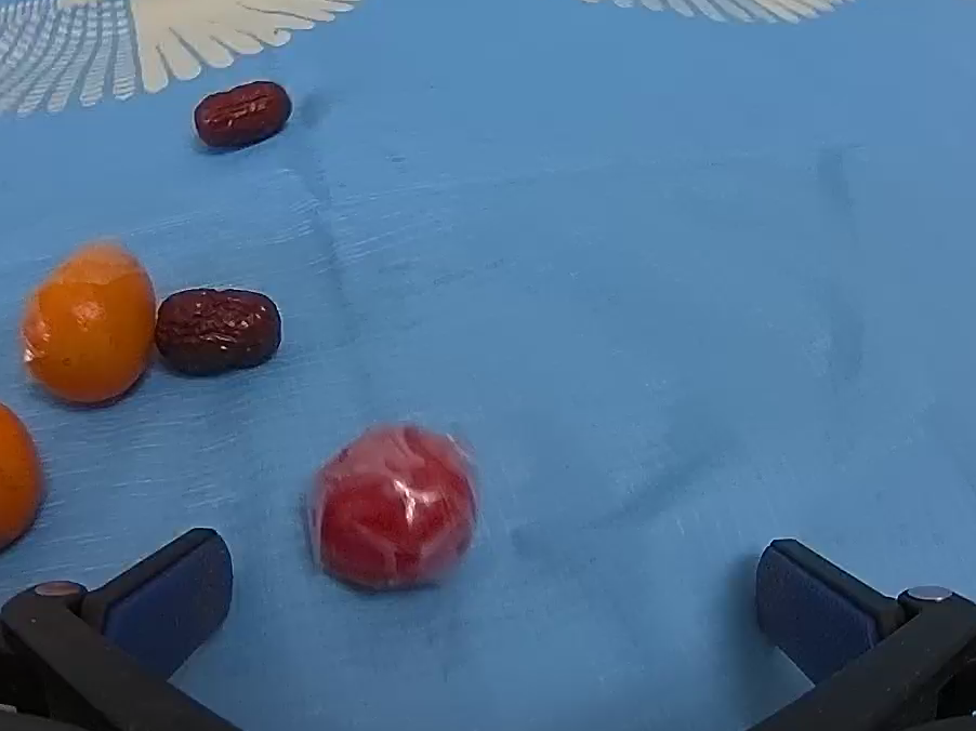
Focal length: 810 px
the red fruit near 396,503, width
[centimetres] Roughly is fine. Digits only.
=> 3
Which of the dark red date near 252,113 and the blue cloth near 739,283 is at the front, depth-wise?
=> blue cloth
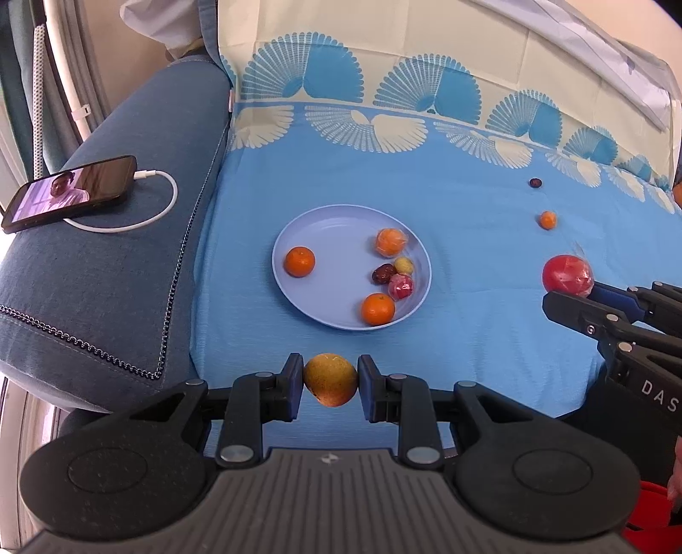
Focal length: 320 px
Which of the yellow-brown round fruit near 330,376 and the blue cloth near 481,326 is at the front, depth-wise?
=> yellow-brown round fruit
